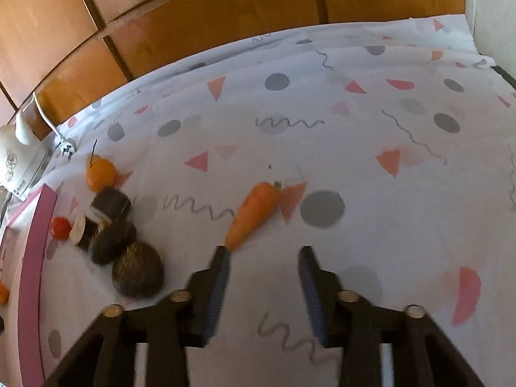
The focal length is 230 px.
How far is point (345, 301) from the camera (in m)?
0.075
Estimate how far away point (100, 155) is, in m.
0.265
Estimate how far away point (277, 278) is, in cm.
13.0
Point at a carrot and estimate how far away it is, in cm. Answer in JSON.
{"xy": [257, 208], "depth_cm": 14.8}
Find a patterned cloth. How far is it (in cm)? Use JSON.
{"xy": [424, 181], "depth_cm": 14.2}
